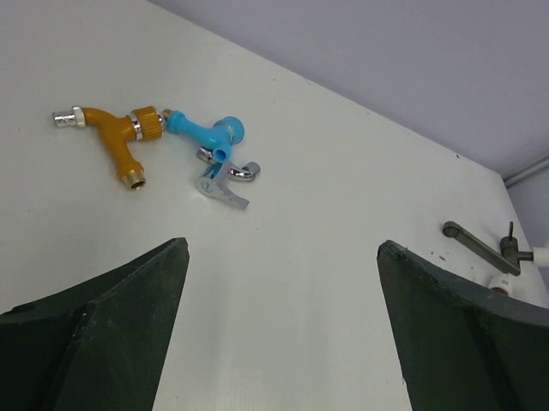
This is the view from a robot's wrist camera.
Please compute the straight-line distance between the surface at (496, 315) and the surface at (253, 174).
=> Approx. 385mm.
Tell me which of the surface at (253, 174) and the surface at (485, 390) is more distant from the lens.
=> The surface at (253, 174).
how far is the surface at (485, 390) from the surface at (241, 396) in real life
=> Approx. 304mm.
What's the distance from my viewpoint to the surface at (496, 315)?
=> Approx. 72mm.
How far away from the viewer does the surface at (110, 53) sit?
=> Approx. 441mm.
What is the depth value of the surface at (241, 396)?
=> Approx. 324mm.
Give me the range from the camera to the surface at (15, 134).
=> Approx. 335mm.
